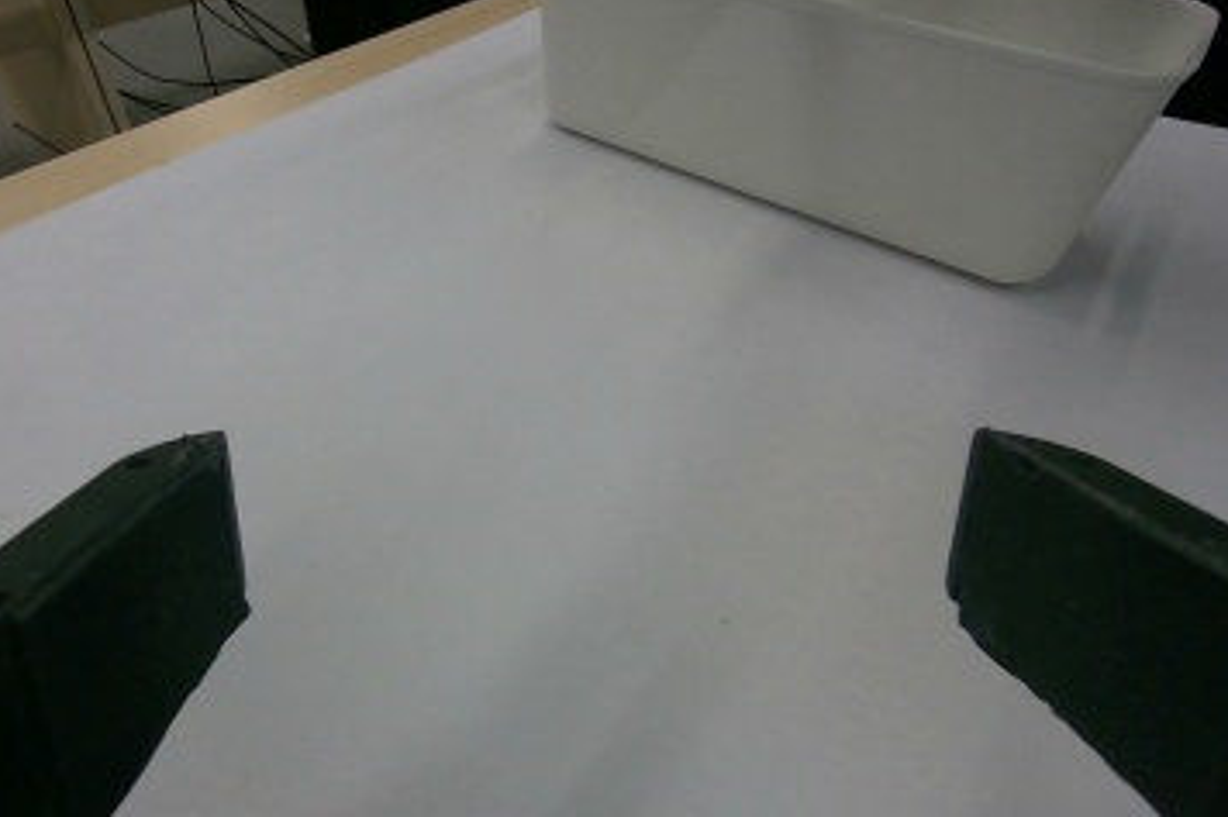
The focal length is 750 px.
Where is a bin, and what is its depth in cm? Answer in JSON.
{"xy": [870, 122], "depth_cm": 31.1}
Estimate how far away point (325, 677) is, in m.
0.197
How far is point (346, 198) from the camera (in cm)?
37.1
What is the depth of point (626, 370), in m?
0.285
